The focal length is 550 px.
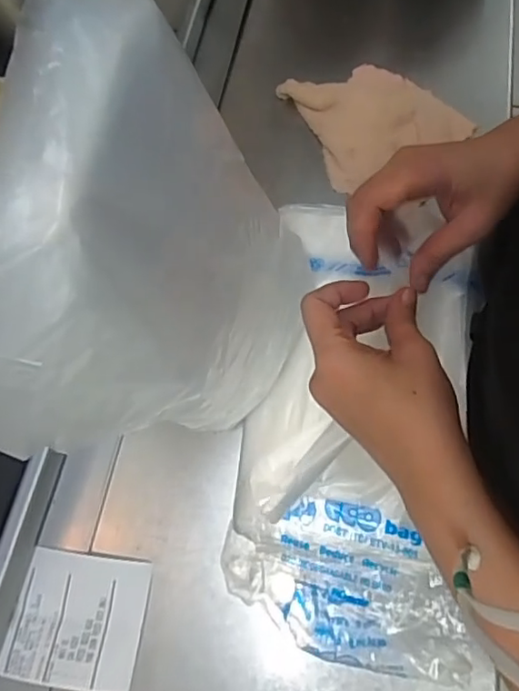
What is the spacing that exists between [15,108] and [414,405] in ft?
0.765

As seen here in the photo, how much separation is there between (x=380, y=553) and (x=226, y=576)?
0.369ft

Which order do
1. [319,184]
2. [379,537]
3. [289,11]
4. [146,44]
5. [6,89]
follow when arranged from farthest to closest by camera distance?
[289,11] > [319,184] > [379,537] > [146,44] > [6,89]

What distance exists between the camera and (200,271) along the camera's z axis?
284 millimetres

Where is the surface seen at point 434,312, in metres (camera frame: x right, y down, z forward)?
(0.149, -0.032, 0.458)

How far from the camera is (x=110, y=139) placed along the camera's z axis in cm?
21.0

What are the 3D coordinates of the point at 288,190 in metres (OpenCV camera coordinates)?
(0.028, -0.153, 0.508)

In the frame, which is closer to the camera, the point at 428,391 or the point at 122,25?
the point at 122,25

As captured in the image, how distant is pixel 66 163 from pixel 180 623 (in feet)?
1.193

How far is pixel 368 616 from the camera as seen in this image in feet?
1.416

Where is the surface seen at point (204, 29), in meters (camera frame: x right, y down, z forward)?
(-0.074, -0.408, 0.635)

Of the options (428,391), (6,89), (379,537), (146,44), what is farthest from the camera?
(379,537)

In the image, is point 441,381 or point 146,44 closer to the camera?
point 146,44

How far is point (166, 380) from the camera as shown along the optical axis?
29.2cm

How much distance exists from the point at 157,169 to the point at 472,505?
21.9 cm

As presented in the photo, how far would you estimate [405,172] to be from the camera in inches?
12.20

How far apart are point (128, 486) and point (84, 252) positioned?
298mm

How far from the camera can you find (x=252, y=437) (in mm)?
460

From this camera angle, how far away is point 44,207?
0.200 meters

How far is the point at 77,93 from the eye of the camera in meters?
0.206

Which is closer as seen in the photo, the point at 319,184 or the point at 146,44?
the point at 146,44

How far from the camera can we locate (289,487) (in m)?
0.377

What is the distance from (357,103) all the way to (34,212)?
39.2 cm
